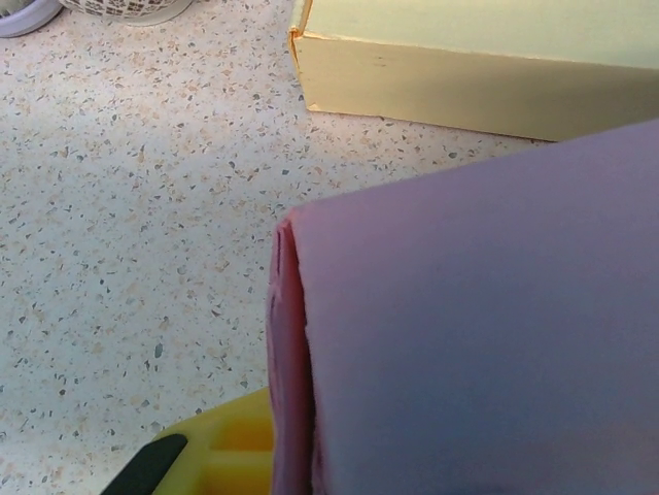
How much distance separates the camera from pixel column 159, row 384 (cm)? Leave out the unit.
16
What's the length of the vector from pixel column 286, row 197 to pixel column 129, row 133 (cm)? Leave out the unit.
9
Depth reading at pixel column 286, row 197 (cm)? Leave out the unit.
18
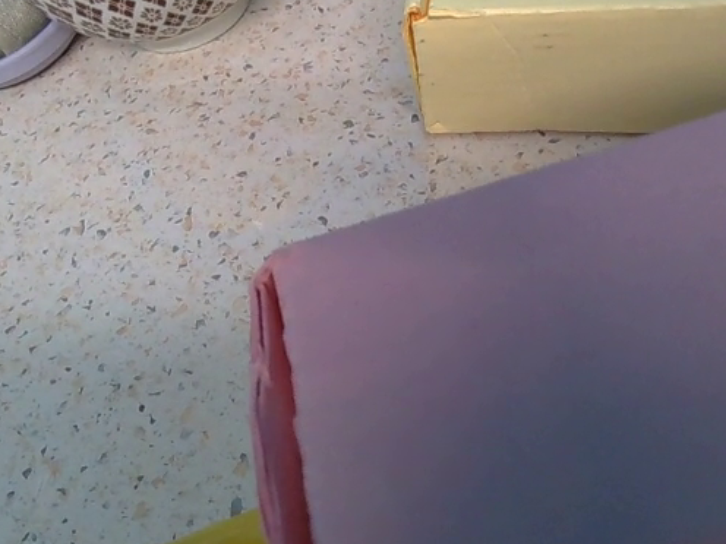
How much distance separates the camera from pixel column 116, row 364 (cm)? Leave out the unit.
17
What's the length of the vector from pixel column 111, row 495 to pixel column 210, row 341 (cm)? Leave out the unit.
5
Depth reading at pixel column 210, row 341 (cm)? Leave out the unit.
17
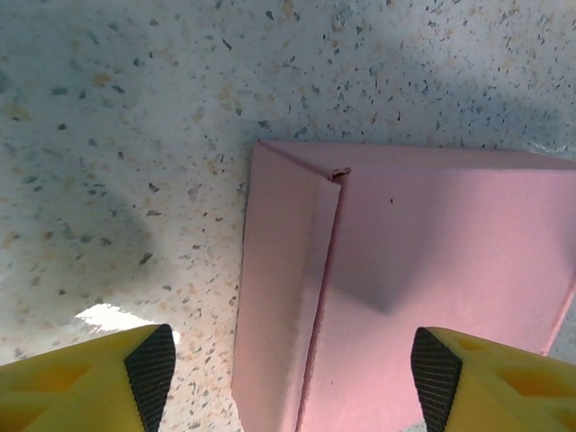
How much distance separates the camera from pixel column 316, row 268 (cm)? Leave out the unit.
8
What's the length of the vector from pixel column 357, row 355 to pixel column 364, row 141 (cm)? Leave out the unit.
7
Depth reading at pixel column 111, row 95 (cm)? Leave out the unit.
9
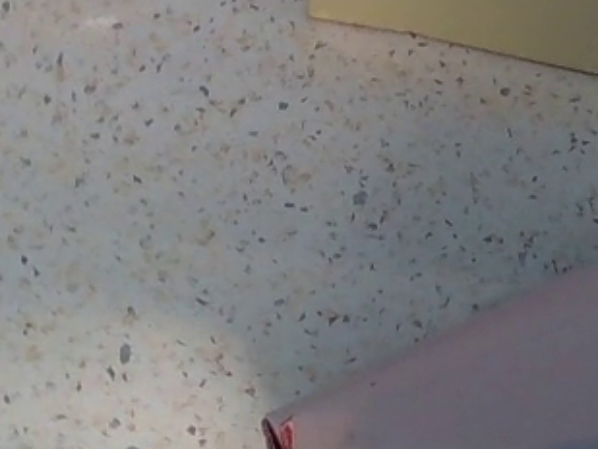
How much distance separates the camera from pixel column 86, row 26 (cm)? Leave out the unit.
25
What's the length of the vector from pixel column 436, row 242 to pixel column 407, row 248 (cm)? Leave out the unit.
1
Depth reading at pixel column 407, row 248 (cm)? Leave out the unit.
23
